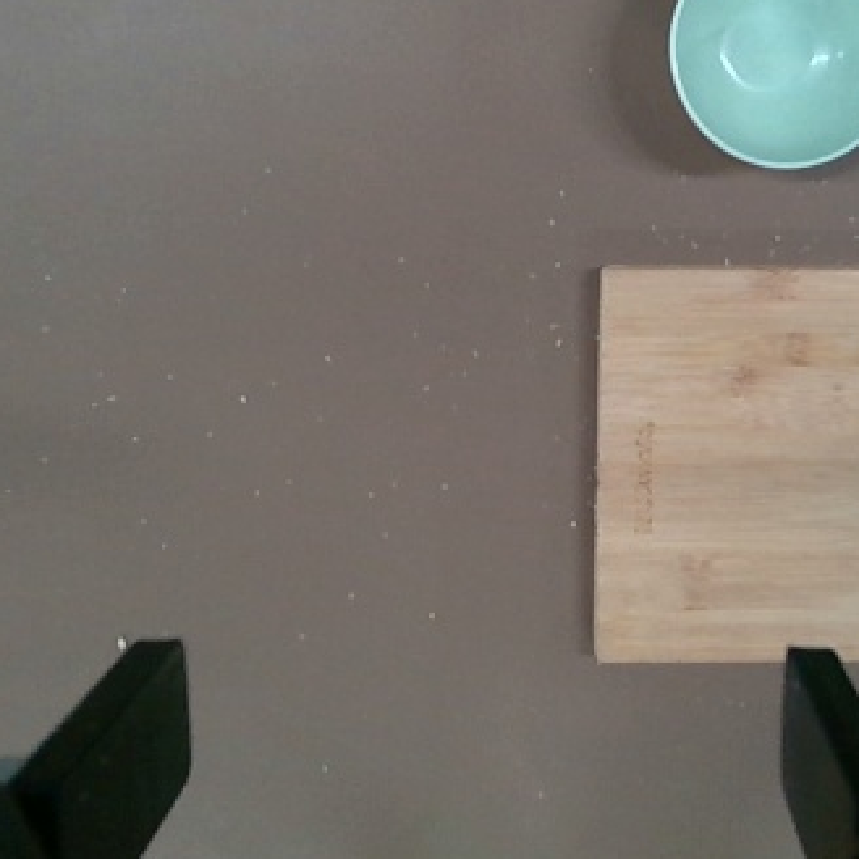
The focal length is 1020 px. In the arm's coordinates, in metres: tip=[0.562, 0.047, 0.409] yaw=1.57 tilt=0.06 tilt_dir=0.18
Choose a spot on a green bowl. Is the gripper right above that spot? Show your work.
Green bowl: at (792, 22)
Going straight down, the gripper lands at: (526, 280)
Error right in the picture ≈ 0.141 m
Error up in the picture ≈ 0.137 m
Picture right, in the arm's axes = (cos(yaw), sin(yaw)) = (cos(1.57), sin(1.57)) = (0.001, 1.000)
Picture up, in the arm's axes = (-sin(yaw), cos(yaw)) = (-1.000, 0.001)
Move = error right * picture right + error up * picture up = 0.141 * (0.001, 1.000) + 0.137 * (-1.000, 0.001) = (-0.137, 0.141) m
New position = tip + move = (0.562, 0.047) + (-0.137, 0.141) = (0.425, 0.188) m
Distance to move = sqrt((-0.137)^2 + 0.141^2) = 0.197 m
Lined up (within 0.02 m)? 0.197 >= 0.02, so no
